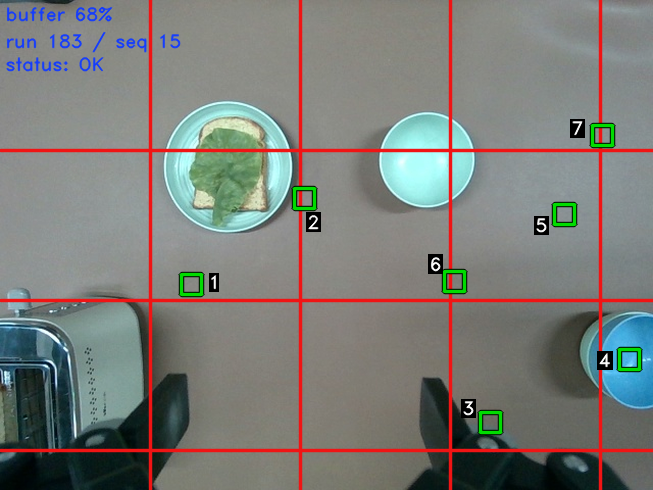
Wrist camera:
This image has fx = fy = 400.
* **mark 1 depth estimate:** 643mm
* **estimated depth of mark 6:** 625mm
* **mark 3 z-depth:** 633mm
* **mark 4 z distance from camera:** 592mm
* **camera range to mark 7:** 604mm
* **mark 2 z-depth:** 628mm
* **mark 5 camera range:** 612mm
